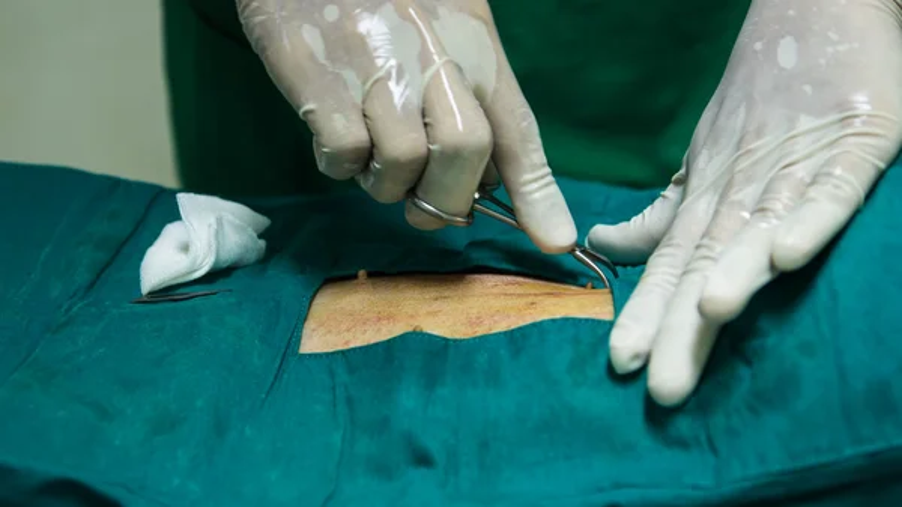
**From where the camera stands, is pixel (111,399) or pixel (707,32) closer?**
pixel (111,399)

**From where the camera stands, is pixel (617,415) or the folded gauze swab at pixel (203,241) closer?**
pixel (617,415)

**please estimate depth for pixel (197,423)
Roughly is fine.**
48 centimetres

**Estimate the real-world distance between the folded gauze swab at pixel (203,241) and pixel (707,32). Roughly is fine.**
28 centimetres

